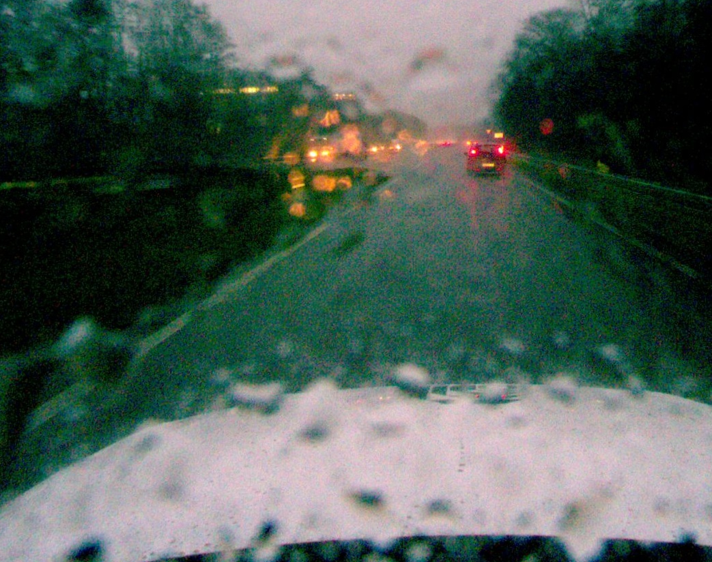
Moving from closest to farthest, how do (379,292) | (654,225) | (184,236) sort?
1. (379,292)
2. (654,225)
3. (184,236)

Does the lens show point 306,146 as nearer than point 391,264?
No

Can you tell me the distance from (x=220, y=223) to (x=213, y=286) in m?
5.88

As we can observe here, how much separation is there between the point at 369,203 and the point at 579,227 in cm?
522

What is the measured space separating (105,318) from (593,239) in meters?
11.0

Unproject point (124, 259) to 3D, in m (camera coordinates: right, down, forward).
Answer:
(-3.03, -0.34, 9.56)

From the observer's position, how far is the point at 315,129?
14.7 m

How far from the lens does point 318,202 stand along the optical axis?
1478cm

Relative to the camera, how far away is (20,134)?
1289 centimetres

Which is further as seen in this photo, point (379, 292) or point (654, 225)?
point (654, 225)

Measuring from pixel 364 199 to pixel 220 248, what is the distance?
7658 mm

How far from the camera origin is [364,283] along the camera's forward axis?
24.0ft

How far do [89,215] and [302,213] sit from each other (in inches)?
160

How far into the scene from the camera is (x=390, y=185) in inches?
922

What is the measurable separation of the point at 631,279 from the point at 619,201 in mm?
8203

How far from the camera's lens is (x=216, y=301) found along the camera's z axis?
6991 mm

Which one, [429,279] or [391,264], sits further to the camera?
[391,264]

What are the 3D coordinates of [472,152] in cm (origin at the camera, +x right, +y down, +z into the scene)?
(476, -505, 2635)

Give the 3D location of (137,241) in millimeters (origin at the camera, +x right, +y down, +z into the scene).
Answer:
(-3388, -670, 11245)

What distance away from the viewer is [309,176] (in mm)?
14693

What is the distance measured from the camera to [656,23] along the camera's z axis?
108 ft

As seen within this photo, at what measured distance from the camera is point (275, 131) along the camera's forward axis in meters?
14.6

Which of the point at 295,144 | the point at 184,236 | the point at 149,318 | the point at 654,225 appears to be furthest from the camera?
the point at 295,144
